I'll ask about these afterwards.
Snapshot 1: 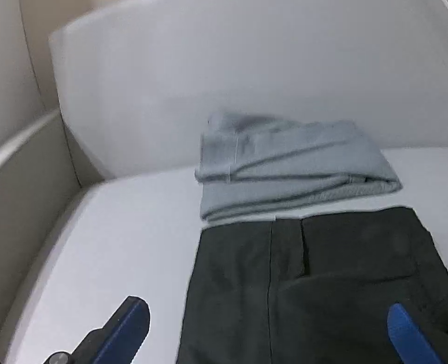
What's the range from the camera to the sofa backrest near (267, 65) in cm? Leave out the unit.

52.6

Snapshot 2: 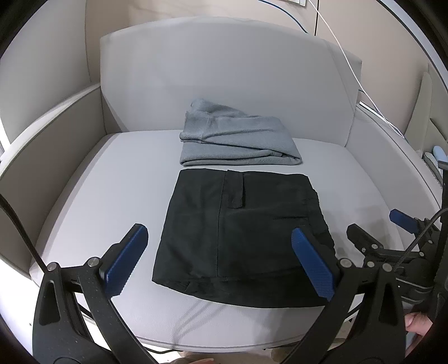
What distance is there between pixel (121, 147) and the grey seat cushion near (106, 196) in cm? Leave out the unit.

21.8

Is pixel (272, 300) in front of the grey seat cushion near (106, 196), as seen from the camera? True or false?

True.

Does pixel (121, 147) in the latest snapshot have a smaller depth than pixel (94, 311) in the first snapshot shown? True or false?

False.

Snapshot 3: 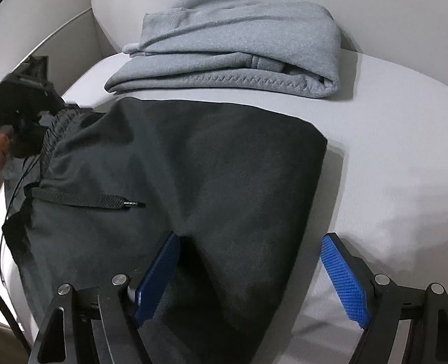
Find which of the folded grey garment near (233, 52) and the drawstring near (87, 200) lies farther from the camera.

folded grey garment

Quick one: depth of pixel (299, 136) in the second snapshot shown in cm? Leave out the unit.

58.2

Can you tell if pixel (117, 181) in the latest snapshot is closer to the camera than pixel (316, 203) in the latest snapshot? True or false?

False.

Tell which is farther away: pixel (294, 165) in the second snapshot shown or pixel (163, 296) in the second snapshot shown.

pixel (294, 165) in the second snapshot shown

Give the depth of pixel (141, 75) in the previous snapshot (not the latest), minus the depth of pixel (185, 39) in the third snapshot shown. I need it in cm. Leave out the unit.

21.3

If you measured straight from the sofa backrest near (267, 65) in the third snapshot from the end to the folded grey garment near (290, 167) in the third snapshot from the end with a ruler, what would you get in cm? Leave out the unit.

22.4

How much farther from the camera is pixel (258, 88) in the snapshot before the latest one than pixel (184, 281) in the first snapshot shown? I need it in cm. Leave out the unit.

14.7

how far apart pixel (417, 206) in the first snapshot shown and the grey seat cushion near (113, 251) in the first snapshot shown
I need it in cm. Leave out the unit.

48.9

